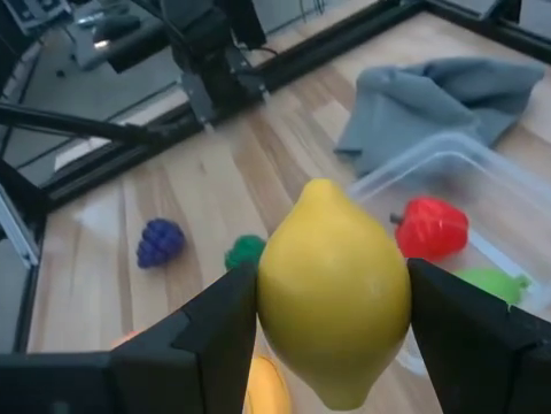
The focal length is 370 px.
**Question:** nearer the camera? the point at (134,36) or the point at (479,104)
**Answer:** The point at (479,104).

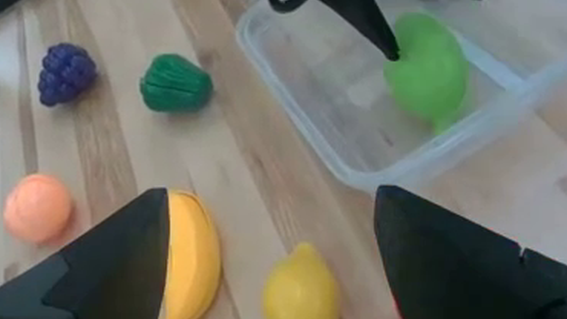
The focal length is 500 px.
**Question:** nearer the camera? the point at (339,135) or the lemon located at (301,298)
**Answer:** The lemon located at (301,298).

